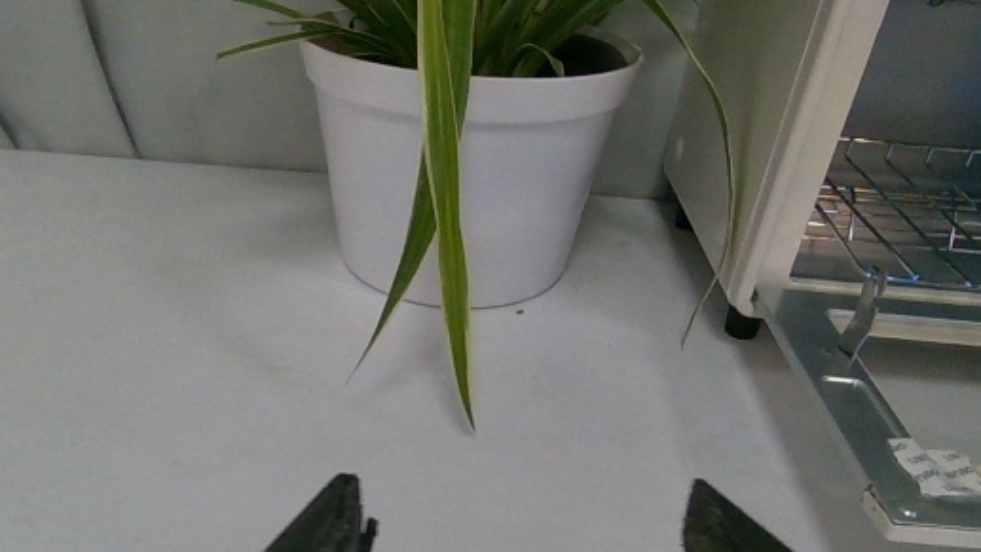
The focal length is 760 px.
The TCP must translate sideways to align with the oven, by 8.5 in right.
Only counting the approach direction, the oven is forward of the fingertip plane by 9.3 in.
